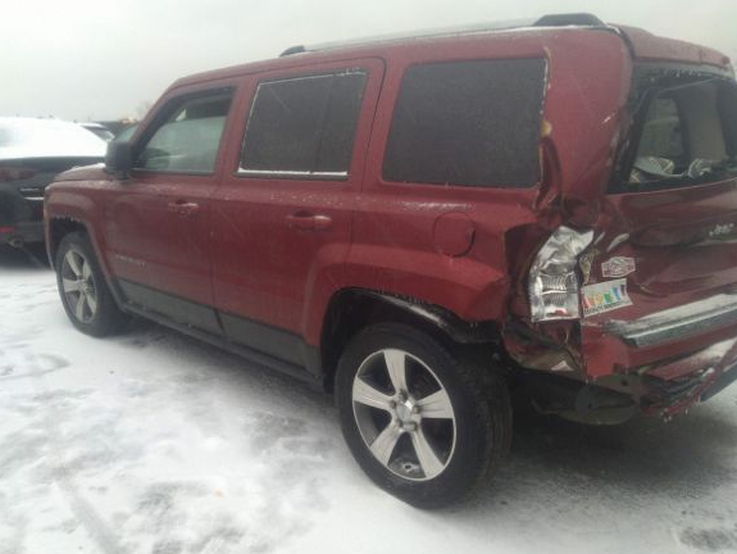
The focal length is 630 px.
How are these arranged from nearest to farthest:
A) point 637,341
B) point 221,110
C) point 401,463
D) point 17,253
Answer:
1. point 637,341
2. point 401,463
3. point 221,110
4. point 17,253

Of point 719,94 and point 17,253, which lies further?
point 17,253

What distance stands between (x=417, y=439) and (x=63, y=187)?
3348 mm

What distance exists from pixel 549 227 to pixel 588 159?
250mm

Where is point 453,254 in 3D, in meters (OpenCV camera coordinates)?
(0.30, -0.08, 2.20)

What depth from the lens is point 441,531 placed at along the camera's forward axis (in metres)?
2.37

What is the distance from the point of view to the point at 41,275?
6701mm

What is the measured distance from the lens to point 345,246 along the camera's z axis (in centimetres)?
255

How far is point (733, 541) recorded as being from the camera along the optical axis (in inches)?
88.4

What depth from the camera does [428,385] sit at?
8.05 ft

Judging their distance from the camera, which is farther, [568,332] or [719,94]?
[719,94]

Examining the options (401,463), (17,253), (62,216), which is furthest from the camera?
(17,253)

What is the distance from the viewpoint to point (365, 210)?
8.17 feet

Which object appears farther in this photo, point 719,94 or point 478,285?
point 719,94

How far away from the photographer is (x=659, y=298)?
222cm

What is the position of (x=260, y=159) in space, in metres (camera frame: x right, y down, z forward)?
(-0.52, -0.57, 3.06)

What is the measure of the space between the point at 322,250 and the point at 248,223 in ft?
1.73

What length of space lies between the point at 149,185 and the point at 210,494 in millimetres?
1930

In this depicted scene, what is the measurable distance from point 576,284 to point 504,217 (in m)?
0.32

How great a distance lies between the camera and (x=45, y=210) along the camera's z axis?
4.76 meters

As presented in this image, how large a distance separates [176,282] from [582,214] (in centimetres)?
239

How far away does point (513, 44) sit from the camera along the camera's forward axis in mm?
2226

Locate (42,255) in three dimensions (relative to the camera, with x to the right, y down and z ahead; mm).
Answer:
(-3730, -242, 7253)
